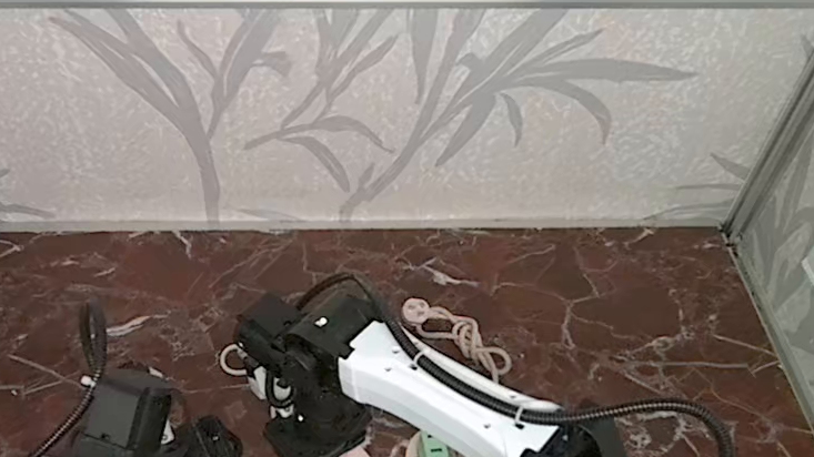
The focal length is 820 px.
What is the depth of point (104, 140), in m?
1.161
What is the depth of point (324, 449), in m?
0.832
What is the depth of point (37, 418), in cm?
103.3
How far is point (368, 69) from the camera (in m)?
1.082
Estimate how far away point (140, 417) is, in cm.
67.4
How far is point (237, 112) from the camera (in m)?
1.130
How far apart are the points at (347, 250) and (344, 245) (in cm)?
1.1
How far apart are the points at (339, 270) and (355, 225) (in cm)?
10.7
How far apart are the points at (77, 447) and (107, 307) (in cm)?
50.2
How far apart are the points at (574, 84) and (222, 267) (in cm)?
55.2
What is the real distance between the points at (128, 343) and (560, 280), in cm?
61.9
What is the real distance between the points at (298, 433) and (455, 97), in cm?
54.9
